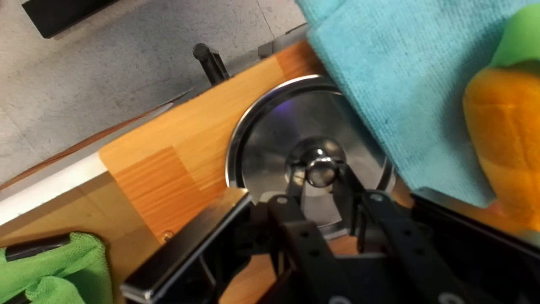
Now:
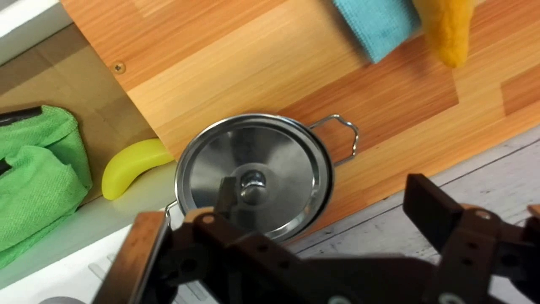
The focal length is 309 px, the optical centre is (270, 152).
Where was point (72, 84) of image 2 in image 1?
[104, 211]
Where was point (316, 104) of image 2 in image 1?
hidden
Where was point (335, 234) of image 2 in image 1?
out of view
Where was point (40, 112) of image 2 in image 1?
[68, 241]
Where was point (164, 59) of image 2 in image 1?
hidden
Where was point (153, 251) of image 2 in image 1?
on the gripper
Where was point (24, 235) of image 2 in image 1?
out of view
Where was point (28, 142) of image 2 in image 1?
[52, 271]
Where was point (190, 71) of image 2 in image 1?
hidden
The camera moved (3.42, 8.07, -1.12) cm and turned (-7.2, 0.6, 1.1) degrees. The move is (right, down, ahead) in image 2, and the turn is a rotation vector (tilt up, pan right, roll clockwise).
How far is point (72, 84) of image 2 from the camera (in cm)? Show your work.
In image 1: (104, 211)
Lens distortion: small
Corrected for the turn = (104, 211) rotated by (7.2, -0.6, -1.1) degrees = (103, 175)
Shift in y = 175 − 84 = 91 px
Pixels from centre = 175 − 152 = 23 px
Depth = (focal length × move down − pixels from centre × move ahead) / shift = (309 × 8.07 − 23 × (-1.12)) / 91 = (2493.63 − (-25.76)) / 91 = 2519.39 / 91 = 27.7 cm
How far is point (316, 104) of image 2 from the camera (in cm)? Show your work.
In image 1: hidden, so can't triangulate
Depth ≈ 21.6 cm
